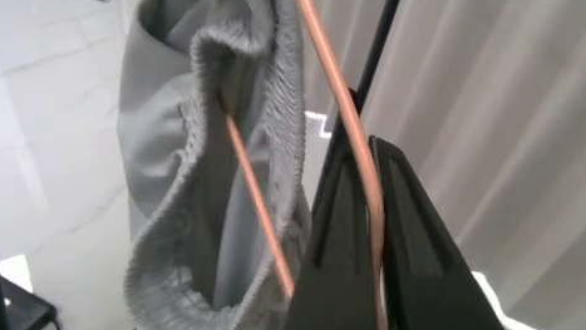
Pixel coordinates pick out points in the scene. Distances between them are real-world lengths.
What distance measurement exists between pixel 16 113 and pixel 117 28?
80.1 cm

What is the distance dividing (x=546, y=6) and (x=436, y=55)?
1.215 ft

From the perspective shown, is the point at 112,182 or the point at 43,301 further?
the point at 112,182

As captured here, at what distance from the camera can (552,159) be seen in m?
1.046

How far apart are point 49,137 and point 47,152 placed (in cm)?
7.9

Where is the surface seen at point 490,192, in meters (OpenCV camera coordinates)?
(0.632, 0.089, 1.240)

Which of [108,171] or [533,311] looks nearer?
[533,311]

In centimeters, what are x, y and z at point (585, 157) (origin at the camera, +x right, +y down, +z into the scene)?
(75.7, -1.9, 97.1)

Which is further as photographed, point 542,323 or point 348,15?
point 348,15

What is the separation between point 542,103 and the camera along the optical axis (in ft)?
3.369

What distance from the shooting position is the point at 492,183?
1.229m

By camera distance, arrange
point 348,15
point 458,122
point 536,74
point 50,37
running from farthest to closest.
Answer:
point 50,37 → point 348,15 → point 458,122 → point 536,74

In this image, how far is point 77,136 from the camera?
5.190ft

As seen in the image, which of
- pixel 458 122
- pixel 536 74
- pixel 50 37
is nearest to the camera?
pixel 536 74

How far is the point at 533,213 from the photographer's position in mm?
1142

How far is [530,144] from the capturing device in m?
1.086

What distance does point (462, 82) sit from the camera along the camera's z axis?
1241 mm

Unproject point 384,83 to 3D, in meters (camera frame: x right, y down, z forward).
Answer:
(0.357, -0.315, 1.538)

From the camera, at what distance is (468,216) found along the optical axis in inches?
53.08

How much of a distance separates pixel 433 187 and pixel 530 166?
0.390 metres

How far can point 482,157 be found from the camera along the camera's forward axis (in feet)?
4.077

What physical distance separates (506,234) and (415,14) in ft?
2.561

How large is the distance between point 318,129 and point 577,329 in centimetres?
118.8
